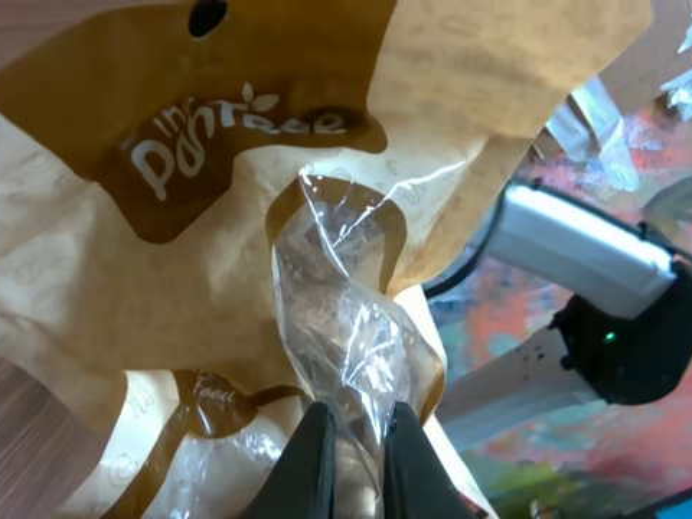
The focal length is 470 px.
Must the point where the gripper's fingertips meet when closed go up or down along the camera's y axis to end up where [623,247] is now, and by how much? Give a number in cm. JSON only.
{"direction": "up", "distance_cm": 4.3}

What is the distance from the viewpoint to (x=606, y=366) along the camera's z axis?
0.377m

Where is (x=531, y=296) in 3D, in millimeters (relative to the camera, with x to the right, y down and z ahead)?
(446, 88, 1120)

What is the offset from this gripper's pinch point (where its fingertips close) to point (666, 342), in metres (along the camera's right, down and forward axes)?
(0.245, 0.029, 0.256)

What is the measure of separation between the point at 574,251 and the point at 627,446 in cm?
125.5

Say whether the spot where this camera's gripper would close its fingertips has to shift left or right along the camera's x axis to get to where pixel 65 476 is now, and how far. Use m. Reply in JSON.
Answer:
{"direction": "left", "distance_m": 0.218}

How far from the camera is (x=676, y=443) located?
4.091 ft

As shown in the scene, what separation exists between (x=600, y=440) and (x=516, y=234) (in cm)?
124.3

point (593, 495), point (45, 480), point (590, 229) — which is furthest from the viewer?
point (593, 495)

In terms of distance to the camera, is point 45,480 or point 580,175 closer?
point 45,480

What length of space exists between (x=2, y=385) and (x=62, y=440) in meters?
0.062

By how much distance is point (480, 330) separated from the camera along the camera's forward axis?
1199 millimetres

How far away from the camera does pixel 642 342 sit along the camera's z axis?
357 millimetres

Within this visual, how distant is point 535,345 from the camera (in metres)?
0.429

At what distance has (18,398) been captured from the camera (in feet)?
1.183

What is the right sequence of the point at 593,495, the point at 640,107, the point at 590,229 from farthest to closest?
the point at 593,495, the point at 640,107, the point at 590,229

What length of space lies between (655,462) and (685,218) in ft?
2.513

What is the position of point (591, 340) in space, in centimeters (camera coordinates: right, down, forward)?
(20.4, 6.7, 38.3)

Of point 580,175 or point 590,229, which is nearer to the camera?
point 590,229

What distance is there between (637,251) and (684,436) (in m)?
1.235

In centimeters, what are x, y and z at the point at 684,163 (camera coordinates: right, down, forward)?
(65.4, -18.6, 88.8)

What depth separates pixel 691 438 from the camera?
4.032 feet

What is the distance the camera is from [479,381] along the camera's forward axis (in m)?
0.453

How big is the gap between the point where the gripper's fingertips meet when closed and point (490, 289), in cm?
110.0

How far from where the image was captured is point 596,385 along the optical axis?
388 mm

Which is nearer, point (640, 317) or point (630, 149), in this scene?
point (640, 317)

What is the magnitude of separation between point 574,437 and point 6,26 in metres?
1.496
